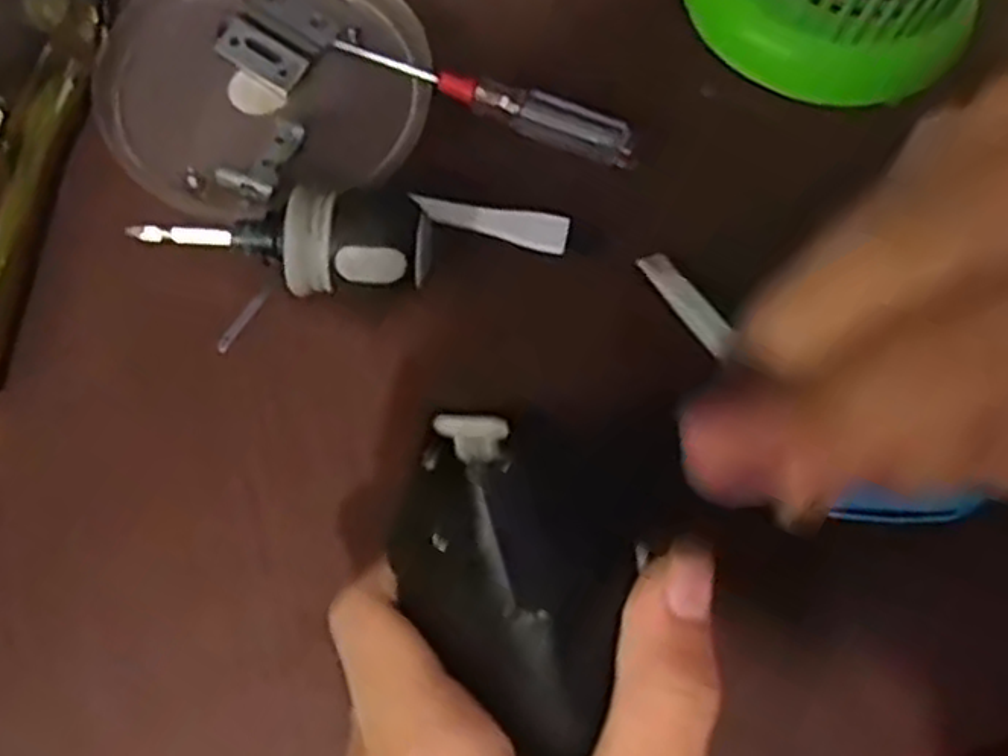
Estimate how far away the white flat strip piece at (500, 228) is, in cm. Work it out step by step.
Edge pixels: (411, 198), (571, 224)
Physical size across the view ≈ 6.2 cm
Apparent size = √((571 - 411)² + (224 - 198)²) = 162 px
Focal length ≈ 940 px
Depth = focal length · physical size / apparent size = 940 · 6.2 / 162 = 36.0 cm
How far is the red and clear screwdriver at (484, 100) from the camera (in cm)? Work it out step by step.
Edge pixels: (332, 40), (635, 153)
Physical size across the view ≈ 12.8 cm
Apparent size = √((635 - 332)² + (153 - 40)²) = 323 px
Depth = focal length · physical size / apparent size = 940 · 12.8 / 323 = 37.3 cm
